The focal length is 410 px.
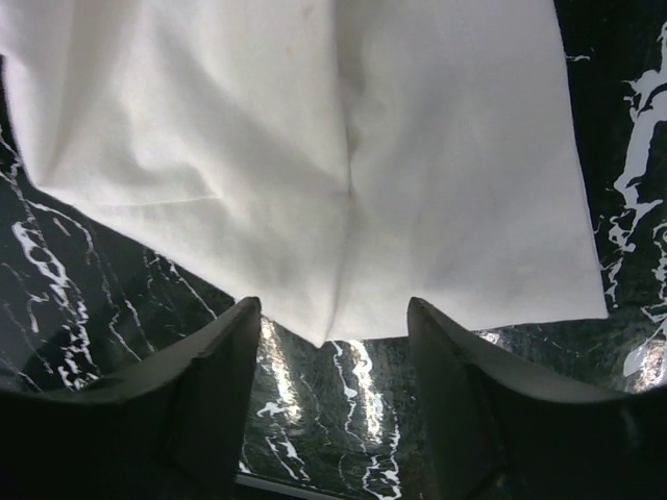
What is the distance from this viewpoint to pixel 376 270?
6.62 inches

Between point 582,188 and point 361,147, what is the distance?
0.072 meters

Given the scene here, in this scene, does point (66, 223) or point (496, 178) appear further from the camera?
point (66, 223)

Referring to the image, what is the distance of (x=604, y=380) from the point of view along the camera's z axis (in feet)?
0.530

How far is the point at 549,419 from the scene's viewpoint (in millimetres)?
51

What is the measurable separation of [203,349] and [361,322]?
9.8 centimetres

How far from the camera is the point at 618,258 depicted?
5.34 inches

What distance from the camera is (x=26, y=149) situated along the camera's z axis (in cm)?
12.1

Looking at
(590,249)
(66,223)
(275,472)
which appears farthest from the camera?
(275,472)

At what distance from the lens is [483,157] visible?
0.429ft

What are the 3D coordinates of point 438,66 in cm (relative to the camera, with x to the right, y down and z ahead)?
(3.0, -5.6, 12.0)

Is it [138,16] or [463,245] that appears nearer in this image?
[138,16]

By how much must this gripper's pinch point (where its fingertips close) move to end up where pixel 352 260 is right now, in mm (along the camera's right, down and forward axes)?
(8, -17, 16)

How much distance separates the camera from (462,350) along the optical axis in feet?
0.310

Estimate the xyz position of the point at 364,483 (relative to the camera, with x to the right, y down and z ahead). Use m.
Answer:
(0.017, 0.144, 0.254)

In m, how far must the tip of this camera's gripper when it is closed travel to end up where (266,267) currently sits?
0.030

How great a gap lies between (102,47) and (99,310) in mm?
176

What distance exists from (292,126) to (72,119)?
0.217ft

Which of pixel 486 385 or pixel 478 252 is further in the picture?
pixel 478 252

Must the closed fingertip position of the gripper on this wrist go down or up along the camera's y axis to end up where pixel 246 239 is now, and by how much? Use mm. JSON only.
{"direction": "up", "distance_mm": 25}

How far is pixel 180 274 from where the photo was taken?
0.676 feet

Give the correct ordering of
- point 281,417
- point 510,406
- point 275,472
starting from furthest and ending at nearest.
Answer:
point 275,472 > point 281,417 > point 510,406

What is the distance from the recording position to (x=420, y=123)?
0.430ft

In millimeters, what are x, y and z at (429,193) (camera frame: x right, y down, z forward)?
(32, -21, 142)

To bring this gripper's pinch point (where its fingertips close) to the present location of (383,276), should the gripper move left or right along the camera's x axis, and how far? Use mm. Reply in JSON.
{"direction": "right", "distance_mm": 20}

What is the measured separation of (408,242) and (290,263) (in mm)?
46

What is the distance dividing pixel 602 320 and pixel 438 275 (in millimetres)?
61
